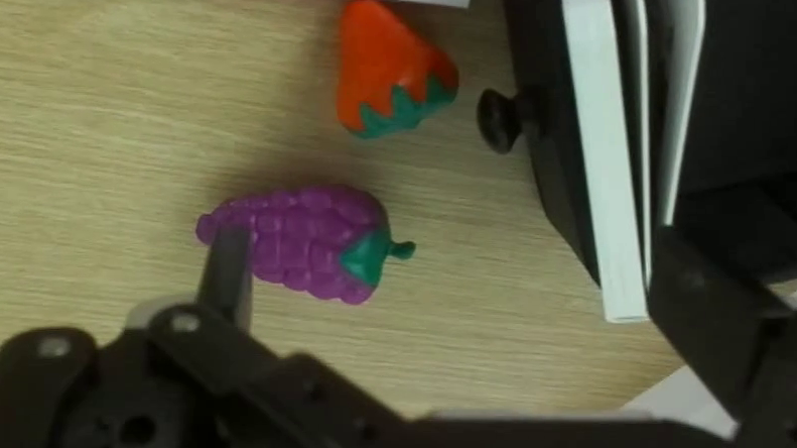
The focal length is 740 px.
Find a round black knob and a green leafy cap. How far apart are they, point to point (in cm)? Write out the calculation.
Round black knob: pixel (501, 120), depth ~ 25.4 cm
Green leafy cap: pixel (408, 111), depth ~ 25.3 cm
Gap in the image plane ~ 3.2 cm
Depth gap = 25.4 - 25.3 = 0.1 cm
Total distance = sqrt(gap in the image plane**2 + depth gap**2) = sqrt(3.2**2 + 0.1**2) = 3.2 cm
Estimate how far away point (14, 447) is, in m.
0.09
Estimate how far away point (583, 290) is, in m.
0.33
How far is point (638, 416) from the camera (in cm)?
9.8
